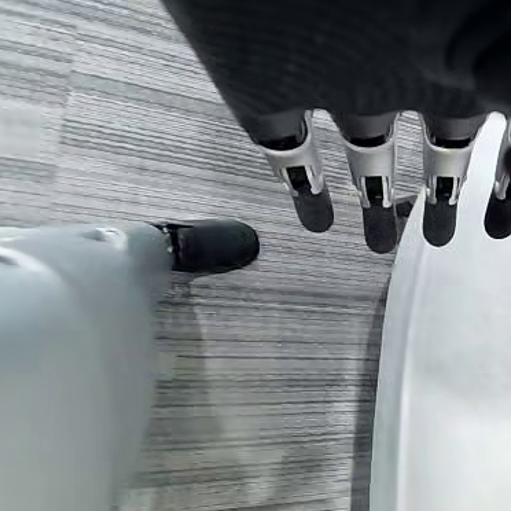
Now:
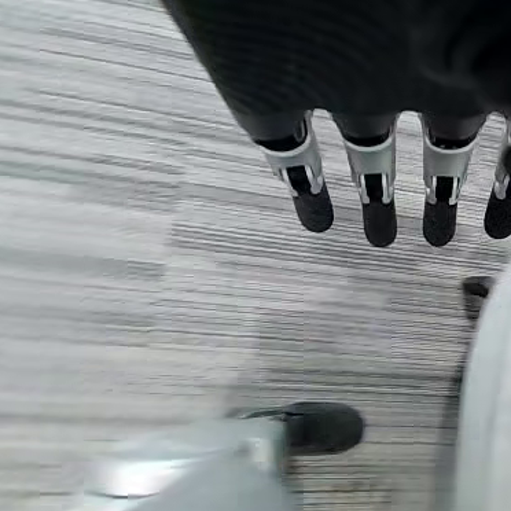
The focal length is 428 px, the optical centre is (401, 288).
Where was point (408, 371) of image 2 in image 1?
[333, 288]
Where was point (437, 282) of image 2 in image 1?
hidden
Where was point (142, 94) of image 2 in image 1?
out of view
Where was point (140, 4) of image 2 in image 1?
out of view
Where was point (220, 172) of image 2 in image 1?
[118, 63]
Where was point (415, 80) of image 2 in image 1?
on the gripper
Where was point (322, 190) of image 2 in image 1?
on the gripper
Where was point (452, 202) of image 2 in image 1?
on the gripper
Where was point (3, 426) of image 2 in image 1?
out of view
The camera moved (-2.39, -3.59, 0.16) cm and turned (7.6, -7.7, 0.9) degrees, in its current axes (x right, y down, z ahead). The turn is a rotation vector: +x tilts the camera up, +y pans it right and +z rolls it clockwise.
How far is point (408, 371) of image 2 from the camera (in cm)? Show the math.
In image 1: (333, 288)
Lens distortion: small
Corrected for the turn = (333, 288) rotated by (-7.6, 7.7, -0.9) degrees = (391, 345)
Parallax in y = 345 − 371 = -26 px
Pixels from centre = 345 − 288 = 57 px
Depth = (focal length × move down − pixels from centre × move ahead) / parallax = (428 × (-3.59) − 57 × 0.16) / (-26) = (-1536.52 − 9.12) / (-26) = -1545.64 / (-26) = 59.4 cm
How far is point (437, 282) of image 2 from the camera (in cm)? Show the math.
In image 1: hidden, so can't triangulate
Depth by eye ≈ 64.7 cm
